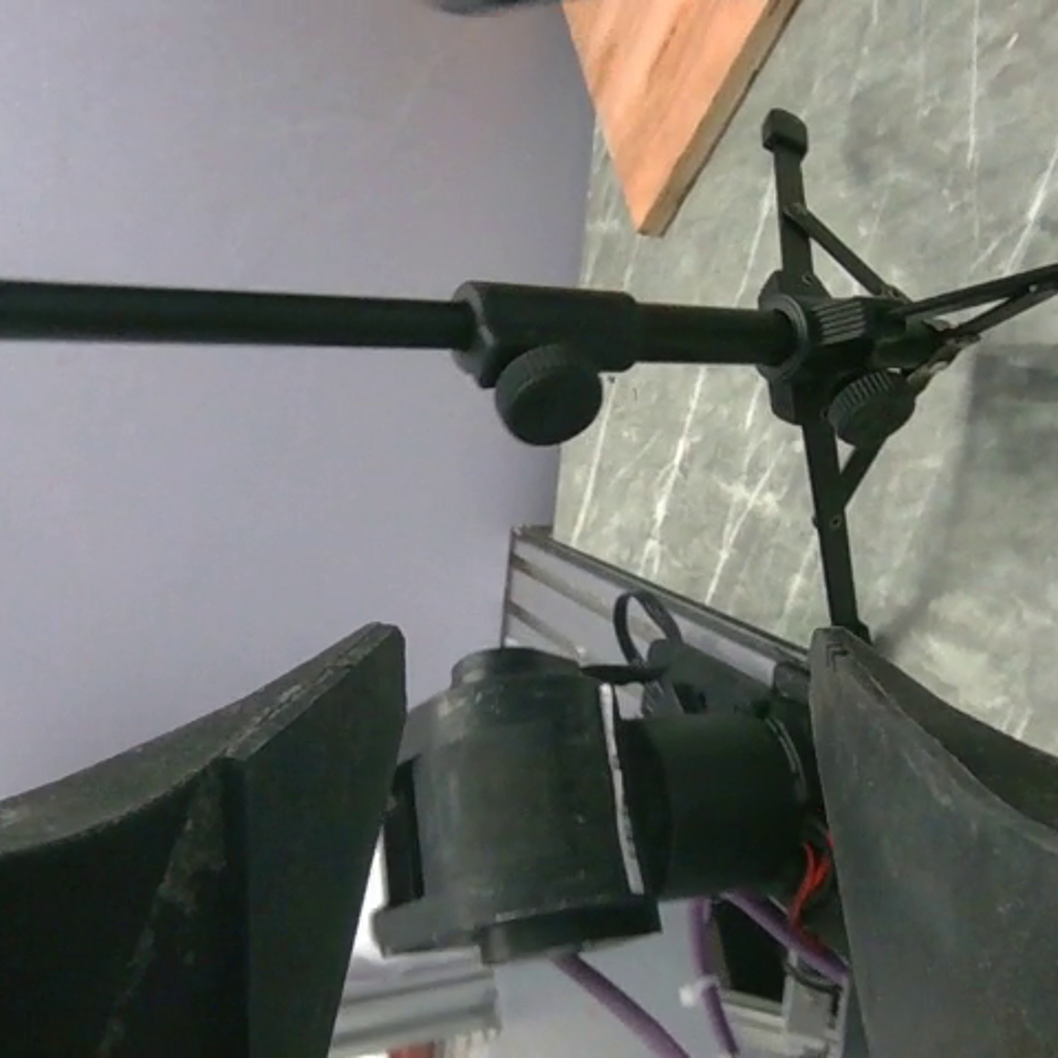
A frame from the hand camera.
Q1. Is the small round knob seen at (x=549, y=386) wider than what fits between fingers that open to 33 mm?
A1. No

Q2. Horizontal direction for moving the thin bar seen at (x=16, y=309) to the small round knob? (left/right)
A2. Right

